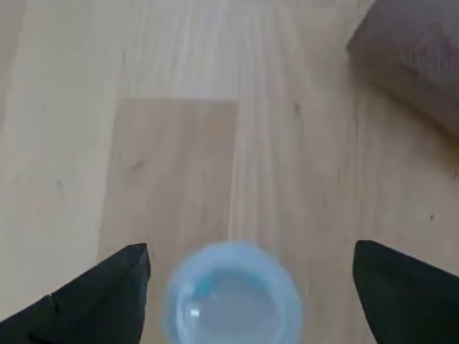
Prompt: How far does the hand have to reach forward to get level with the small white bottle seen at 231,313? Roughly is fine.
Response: roughly 1 centimetre

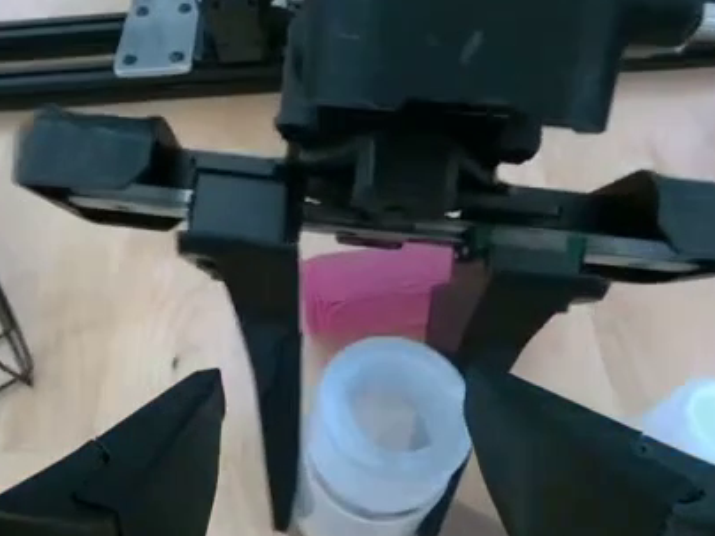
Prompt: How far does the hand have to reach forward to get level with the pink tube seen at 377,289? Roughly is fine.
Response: roughly 14 centimetres

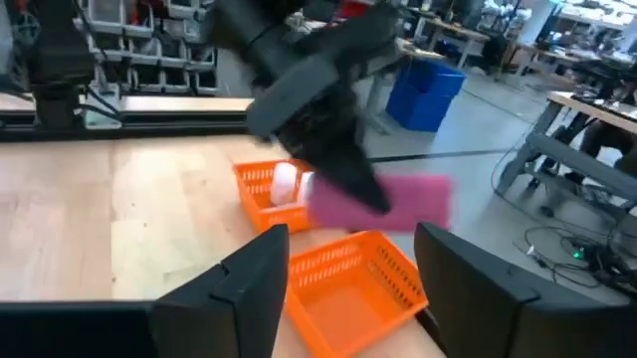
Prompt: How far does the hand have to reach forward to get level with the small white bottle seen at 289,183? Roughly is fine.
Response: roughly 34 centimetres

